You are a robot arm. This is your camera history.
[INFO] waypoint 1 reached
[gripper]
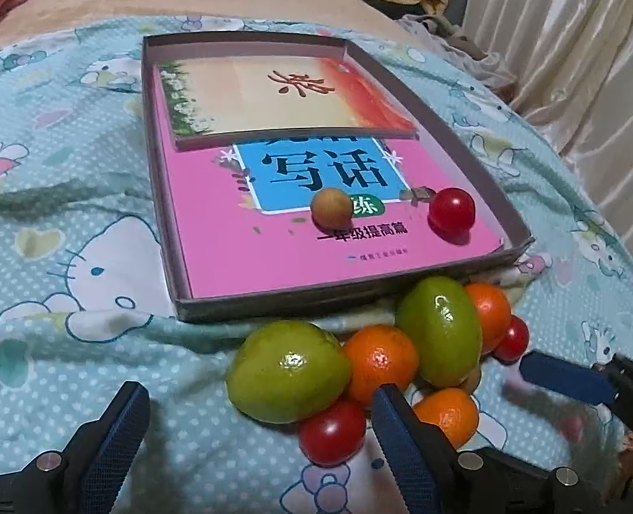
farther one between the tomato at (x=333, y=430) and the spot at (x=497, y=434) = the spot at (x=497, y=434)
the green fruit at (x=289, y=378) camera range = 5.0 in
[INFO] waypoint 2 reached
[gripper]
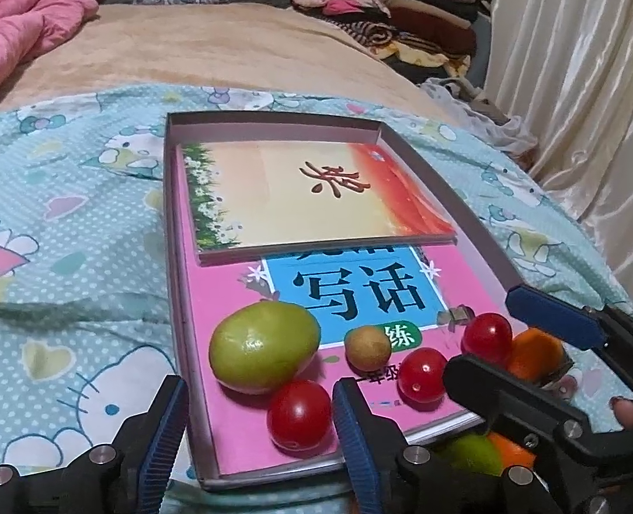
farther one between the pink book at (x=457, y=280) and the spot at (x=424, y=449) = the pink book at (x=457, y=280)
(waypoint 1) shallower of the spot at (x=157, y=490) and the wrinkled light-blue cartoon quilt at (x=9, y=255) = the spot at (x=157, y=490)
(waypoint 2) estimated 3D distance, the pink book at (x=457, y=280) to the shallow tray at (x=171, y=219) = 8.0 in
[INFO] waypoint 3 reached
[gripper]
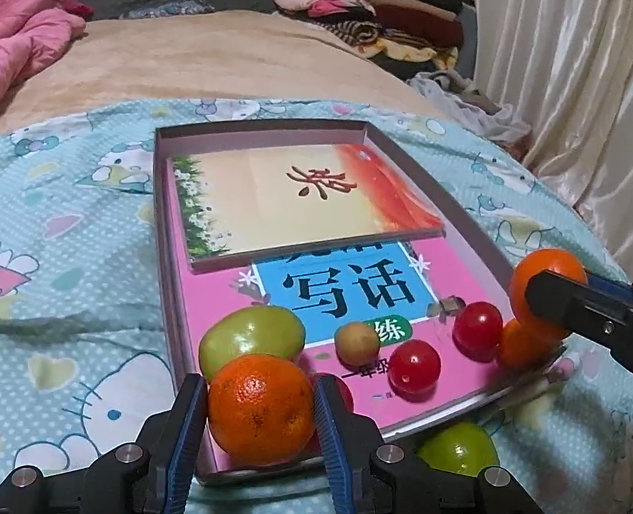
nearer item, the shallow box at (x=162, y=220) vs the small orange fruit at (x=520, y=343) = the small orange fruit
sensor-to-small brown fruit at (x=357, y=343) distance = 7.1 in
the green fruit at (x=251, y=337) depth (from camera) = 5.9 in
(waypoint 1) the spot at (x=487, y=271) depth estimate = 8.4 in
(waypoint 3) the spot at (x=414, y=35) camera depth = 57.5 in
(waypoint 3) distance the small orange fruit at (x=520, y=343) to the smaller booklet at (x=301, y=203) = 7.2 in
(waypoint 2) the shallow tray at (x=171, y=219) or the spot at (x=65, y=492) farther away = the shallow tray at (x=171, y=219)
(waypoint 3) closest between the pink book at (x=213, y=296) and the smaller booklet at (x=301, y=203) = the pink book
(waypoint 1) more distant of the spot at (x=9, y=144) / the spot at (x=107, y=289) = the spot at (x=9, y=144)
